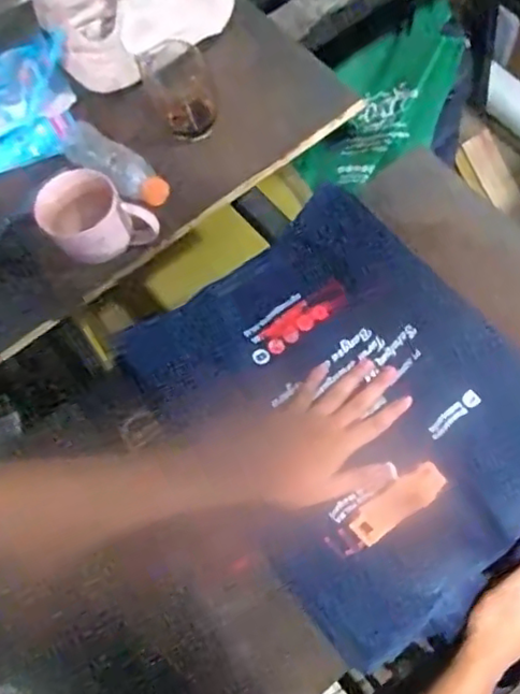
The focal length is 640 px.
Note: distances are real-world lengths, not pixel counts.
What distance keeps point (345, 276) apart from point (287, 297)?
6.5cm

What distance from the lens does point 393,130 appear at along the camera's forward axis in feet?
4.819

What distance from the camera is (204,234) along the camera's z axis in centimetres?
123.7

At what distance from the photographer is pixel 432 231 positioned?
0.767m

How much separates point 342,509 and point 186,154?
21.27 inches

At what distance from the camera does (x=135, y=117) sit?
92.7 centimetres

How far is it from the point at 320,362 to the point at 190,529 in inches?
8.25

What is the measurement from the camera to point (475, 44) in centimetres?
168.1

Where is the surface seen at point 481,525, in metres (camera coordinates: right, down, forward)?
(0.203, 0.163, 0.537)

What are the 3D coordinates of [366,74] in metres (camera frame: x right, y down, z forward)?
(0.259, -0.590, 1.497)

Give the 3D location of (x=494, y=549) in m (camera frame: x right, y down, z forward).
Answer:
(0.209, 0.181, 0.521)

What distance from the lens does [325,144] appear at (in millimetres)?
1515

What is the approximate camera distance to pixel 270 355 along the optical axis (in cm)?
68.3

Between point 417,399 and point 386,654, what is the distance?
0.802 ft

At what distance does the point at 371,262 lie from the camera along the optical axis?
67.7cm

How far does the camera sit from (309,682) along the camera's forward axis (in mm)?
539
